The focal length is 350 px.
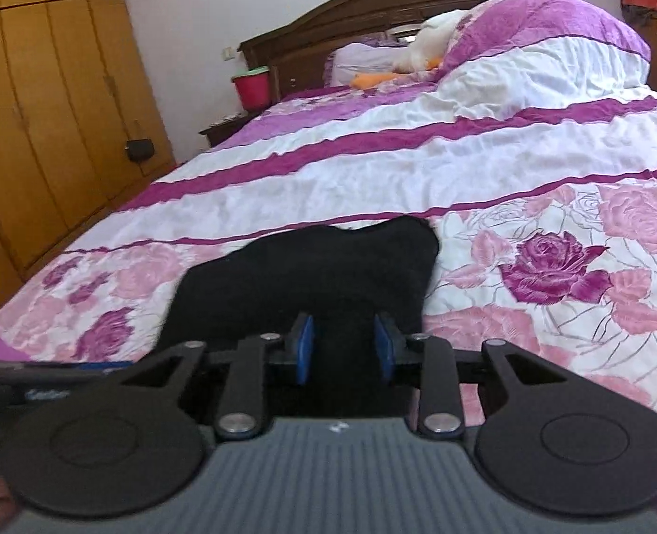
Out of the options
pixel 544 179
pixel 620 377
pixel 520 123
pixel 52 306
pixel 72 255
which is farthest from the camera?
pixel 72 255

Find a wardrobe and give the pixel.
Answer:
[44, 103]

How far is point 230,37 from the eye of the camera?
1.957 m

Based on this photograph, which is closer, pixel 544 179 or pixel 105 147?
pixel 544 179

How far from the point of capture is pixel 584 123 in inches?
16.05

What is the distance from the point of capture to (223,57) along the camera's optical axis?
205.0cm

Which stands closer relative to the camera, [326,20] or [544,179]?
[544,179]

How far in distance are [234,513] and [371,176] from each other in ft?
1.498

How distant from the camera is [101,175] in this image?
74.94 inches

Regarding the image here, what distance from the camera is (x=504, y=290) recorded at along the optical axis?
228 millimetres

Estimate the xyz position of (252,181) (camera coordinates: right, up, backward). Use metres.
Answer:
(-0.141, 0.154, -0.616)

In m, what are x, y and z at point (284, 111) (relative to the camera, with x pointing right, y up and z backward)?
(-0.209, 0.725, -1.517)

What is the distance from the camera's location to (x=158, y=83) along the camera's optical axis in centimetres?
226.4

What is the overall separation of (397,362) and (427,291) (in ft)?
0.474

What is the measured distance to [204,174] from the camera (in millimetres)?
875

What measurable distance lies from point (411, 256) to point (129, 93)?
271.6cm

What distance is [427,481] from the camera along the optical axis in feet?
0.146

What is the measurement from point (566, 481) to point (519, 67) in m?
0.838

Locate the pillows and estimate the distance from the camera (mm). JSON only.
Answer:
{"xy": [542, 23], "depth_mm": 627}
